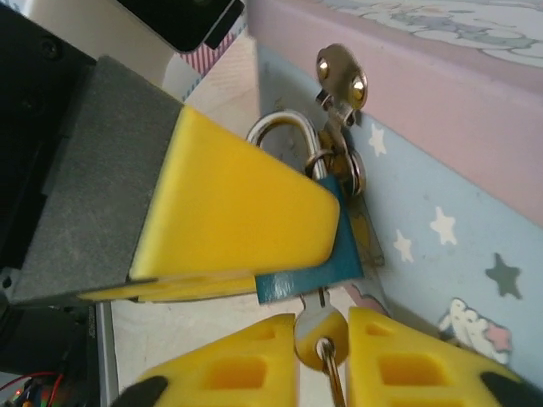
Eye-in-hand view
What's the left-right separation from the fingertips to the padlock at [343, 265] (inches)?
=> right 0.2
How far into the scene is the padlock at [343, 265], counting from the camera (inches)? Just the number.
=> 3.4
